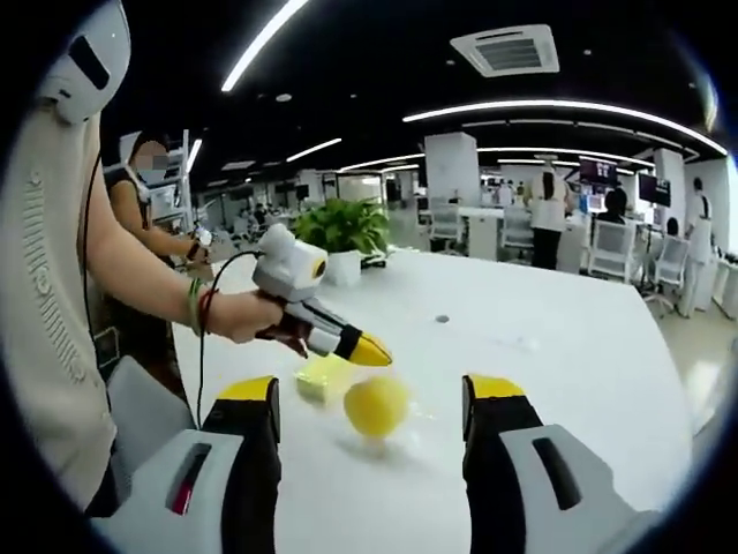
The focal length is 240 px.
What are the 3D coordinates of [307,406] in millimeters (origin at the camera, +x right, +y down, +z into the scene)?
(-109, 232, 367)

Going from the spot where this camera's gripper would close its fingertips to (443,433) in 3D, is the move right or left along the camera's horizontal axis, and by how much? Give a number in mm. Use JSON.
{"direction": "right", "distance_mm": 96}

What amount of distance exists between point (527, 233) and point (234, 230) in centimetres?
604.2

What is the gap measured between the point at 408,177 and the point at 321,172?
2143mm

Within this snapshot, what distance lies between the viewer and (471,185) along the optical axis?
5.15 meters

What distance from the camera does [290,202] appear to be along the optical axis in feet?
18.51

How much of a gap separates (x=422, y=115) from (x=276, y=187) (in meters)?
3.88

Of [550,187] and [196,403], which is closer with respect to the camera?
[196,403]

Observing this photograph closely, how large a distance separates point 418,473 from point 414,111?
4845mm

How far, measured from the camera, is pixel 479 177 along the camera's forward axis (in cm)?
526.7

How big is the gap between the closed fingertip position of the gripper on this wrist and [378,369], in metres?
0.35

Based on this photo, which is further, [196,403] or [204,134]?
[204,134]

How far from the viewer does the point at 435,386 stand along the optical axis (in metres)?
0.39

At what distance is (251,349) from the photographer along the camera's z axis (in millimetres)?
541

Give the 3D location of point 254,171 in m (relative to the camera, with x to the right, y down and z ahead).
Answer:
(-2.947, -2.586, 5.307)

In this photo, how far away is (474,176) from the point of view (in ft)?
17.02

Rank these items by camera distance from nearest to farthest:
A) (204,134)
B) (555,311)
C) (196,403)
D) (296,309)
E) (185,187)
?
(296,309)
(196,403)
(555,311)
(185,187)
(204,134)

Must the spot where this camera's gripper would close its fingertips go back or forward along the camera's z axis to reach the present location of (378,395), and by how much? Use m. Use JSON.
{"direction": "forward", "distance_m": 0.129}

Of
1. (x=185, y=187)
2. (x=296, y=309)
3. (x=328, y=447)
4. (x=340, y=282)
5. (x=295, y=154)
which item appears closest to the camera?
(x=296, y=309)

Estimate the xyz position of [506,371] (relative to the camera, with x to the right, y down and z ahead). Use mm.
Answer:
(263, 189, 390)

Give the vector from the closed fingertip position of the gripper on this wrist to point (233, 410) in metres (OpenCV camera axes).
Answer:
(-0.063, -0.004, -0.057)

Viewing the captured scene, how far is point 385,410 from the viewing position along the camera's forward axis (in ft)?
0.82

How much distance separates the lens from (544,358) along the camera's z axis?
1.279ft

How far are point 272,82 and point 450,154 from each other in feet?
13.95

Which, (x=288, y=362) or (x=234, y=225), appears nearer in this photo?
(x=288, y=362)

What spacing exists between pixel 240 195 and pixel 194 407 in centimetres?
616.8

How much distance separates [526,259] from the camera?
2.76 m
